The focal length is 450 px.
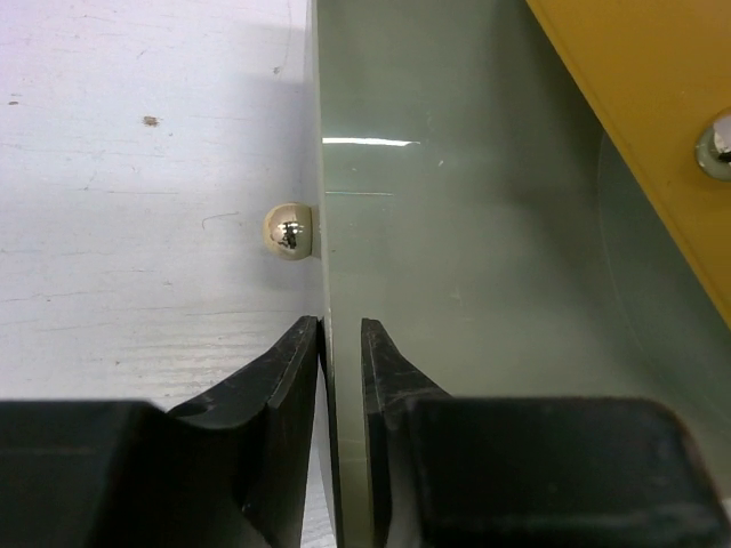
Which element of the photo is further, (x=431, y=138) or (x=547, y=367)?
(x=431, y=138)

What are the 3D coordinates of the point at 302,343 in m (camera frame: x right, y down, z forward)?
(-0.014, 0.017, 0.116)

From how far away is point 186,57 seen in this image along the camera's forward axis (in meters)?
0.23

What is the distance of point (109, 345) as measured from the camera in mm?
178

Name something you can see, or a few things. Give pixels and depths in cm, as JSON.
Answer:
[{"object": "little gold knob", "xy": [288, 228], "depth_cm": 19.4}, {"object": "grey-green drawer", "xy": [457, 228], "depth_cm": 23.3}]

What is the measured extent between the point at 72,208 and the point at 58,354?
0.203ft

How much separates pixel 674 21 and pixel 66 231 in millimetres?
238

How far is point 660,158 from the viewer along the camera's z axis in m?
0.16

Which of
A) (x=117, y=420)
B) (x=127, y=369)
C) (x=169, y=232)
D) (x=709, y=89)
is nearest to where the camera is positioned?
(x=117, y=420)

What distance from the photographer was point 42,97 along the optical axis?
0.652 ft

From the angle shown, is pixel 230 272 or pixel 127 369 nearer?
pixel 127 369

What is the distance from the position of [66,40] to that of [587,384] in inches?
11.62

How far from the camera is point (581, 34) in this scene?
0.556ft

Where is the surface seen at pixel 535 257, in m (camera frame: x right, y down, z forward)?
(0.092, -0.011, 0.232)

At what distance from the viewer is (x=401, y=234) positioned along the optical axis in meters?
0.22

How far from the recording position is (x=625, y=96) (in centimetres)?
16.3

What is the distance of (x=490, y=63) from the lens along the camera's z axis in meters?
0.23
